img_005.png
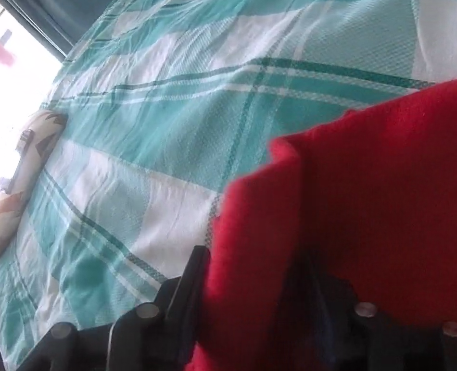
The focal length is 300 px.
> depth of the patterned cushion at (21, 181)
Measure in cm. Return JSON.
{"result_cm": 55.6}
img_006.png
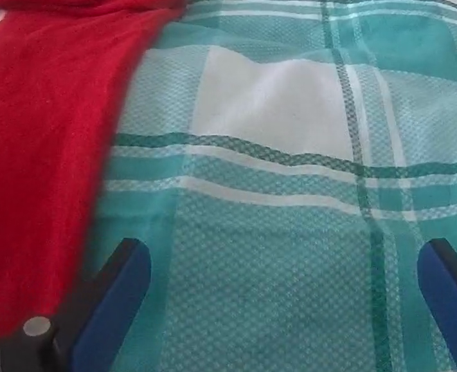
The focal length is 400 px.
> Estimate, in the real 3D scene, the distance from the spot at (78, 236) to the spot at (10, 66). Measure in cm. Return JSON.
{"result_cm": 12.6}
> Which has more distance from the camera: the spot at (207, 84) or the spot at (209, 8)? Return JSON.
{"result": "spot at (209, 8)"}
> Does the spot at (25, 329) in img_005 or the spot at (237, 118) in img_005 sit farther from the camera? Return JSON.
{"result": "spot at (25, 329) in img_005"}
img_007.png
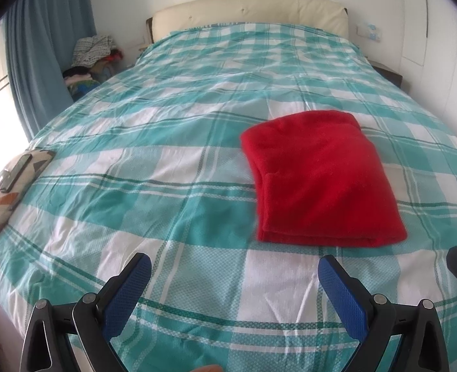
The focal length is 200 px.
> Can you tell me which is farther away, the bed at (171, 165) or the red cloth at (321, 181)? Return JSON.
{"result": "bed"}
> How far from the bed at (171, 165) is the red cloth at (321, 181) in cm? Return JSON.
{"result_cm": 22.8}
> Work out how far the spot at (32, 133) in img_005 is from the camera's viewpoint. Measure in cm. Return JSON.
{"result_cm": 58.9}
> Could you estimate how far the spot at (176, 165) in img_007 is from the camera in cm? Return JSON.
{"result_cm": 31.3}
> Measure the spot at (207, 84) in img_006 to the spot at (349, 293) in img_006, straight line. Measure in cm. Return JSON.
{"result_cm": 11.8}
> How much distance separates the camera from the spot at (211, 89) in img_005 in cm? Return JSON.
{"result_cm": 22.7}
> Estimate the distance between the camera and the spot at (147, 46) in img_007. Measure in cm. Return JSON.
{"result_cm": 136.9}
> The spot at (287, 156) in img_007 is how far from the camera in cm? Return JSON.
{"result_cm": 24.6}
